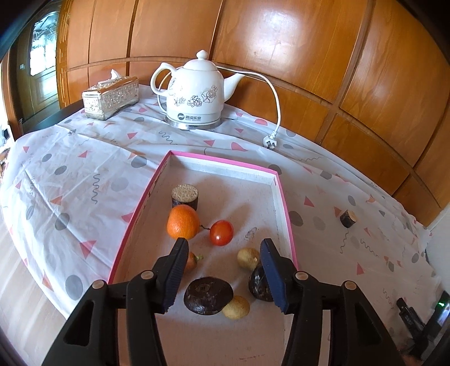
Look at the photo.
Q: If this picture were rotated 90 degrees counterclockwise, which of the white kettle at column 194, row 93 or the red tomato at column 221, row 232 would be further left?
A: the white kettle
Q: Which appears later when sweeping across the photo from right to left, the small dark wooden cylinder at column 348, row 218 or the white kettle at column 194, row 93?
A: the white kettle
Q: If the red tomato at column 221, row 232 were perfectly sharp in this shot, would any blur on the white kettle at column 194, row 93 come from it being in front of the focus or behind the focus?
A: behind the focus
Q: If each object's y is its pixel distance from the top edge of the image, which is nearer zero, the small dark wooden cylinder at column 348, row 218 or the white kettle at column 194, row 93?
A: the white kettle
